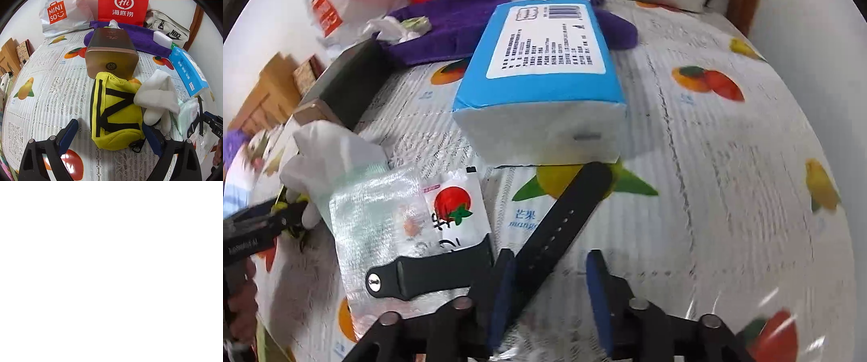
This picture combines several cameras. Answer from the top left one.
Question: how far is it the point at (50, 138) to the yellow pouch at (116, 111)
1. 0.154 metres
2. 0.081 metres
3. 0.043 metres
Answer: 2

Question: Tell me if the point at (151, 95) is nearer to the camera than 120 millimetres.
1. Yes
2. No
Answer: 1

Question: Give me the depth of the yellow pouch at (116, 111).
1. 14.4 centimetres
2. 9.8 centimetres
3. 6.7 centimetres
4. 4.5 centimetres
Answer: 2

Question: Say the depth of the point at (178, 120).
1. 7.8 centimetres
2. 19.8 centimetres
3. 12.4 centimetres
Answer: 3

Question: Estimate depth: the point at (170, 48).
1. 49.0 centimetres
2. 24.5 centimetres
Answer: 2

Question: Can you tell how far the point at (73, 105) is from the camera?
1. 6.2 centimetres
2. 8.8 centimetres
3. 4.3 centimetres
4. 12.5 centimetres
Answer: 4

